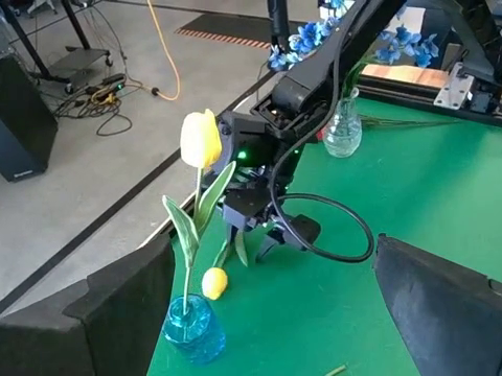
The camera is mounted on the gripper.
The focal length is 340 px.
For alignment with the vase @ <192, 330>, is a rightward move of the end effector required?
No
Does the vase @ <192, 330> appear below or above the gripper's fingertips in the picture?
Below
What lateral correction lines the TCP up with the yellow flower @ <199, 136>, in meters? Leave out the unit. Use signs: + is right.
-0.049
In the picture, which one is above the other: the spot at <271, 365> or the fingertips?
The fingertips
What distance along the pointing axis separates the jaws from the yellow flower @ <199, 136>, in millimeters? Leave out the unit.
178
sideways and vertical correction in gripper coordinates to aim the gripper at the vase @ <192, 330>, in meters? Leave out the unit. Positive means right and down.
(-0.072, 0.232)
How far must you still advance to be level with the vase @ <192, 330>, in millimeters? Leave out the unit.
218
